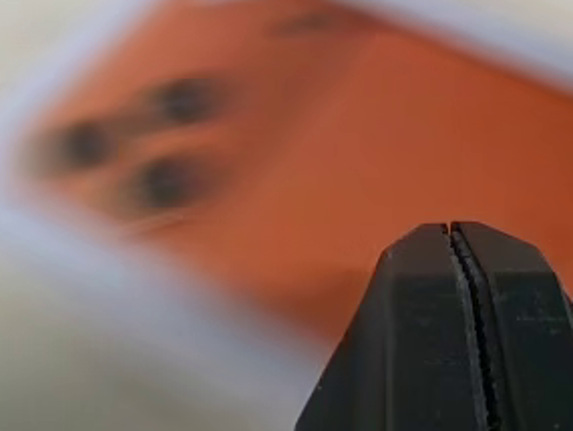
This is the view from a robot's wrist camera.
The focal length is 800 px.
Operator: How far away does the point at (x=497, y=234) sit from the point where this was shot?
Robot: The point at (x=497, y=234) sits about 8.4 cm away.
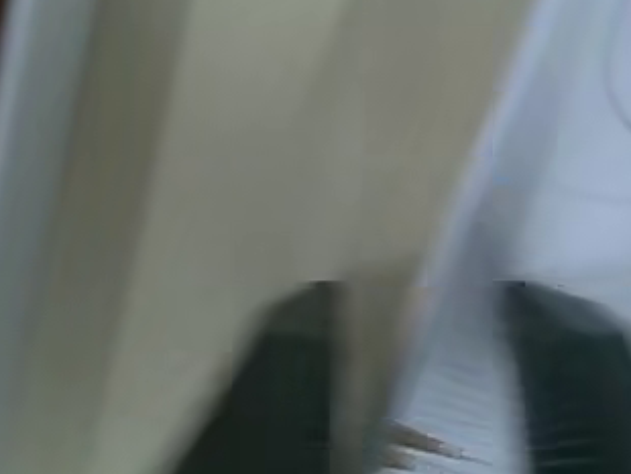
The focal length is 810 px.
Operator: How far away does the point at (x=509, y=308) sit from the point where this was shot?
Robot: The point at (x=509, y=308) sits about 9.3 cm away.
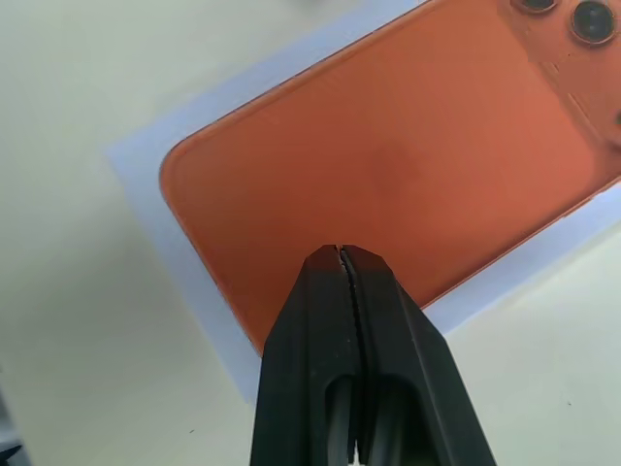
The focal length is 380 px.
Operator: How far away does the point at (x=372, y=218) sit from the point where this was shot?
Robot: The point at (x=372, y=218) sits about 10.4 cm away.
